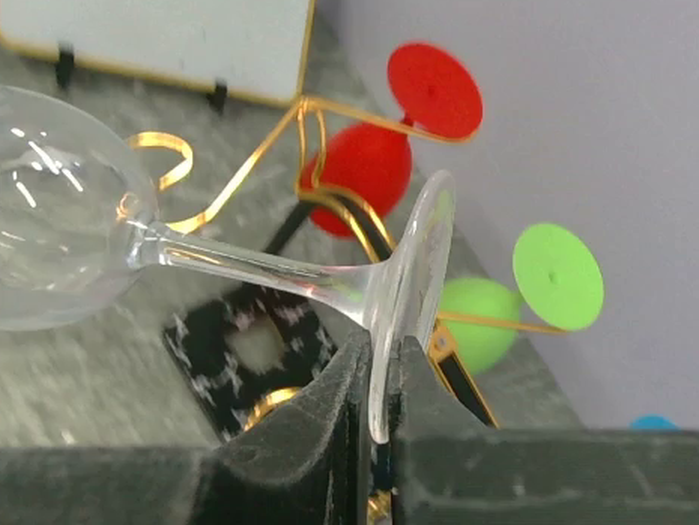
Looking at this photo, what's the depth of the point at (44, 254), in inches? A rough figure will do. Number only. 6
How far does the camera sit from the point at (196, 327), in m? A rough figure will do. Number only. 0.56
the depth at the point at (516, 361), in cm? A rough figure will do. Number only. 70
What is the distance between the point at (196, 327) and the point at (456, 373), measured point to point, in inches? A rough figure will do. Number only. 12
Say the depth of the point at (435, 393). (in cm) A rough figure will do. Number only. 10
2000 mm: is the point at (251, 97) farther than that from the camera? no
